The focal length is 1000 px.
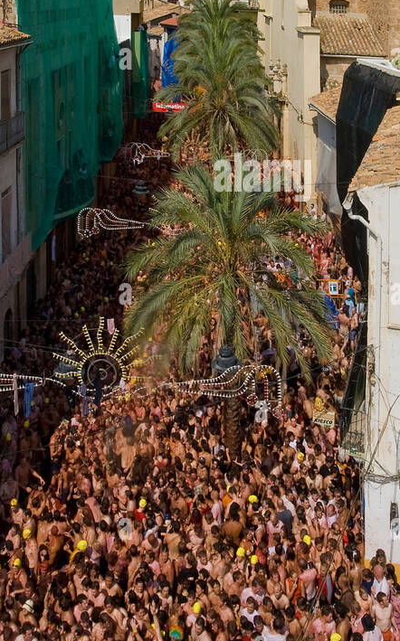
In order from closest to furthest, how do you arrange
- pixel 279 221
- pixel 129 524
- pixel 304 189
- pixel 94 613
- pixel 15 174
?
pixel 94 613 → pixel 129 524 → pixel 279 221 → pixel 15 174 → pixel 304 189

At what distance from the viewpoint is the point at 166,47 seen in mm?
56622

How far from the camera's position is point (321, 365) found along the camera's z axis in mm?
18355

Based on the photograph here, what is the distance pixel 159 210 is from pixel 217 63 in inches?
570

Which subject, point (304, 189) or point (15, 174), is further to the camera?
point (304, 189)

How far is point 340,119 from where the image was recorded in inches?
1035

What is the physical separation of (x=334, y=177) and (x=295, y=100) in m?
7.99

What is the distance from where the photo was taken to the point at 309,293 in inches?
644

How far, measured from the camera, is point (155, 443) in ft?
52.2

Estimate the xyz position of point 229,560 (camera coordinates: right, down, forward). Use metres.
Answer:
(0.37, 2.92, 12.52)

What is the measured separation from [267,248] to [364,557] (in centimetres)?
536

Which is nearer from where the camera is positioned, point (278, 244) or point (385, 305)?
point (385, 305)

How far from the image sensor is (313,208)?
30832 mm

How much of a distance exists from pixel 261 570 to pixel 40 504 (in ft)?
13.1

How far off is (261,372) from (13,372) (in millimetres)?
4736

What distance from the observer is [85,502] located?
48.3 feet

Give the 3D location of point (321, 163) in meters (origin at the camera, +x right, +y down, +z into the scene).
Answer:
(3.86, -4.99, 31.24)

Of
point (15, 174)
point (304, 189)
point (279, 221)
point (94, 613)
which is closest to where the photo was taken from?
point (94, 613)

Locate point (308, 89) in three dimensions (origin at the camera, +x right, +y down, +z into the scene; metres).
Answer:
(3.60, -7.74, 32.69)

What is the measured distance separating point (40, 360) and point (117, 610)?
958 cm

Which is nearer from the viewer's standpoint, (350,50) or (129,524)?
(129,524)

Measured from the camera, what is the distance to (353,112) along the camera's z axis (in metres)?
24.7

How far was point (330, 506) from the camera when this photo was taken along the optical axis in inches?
543
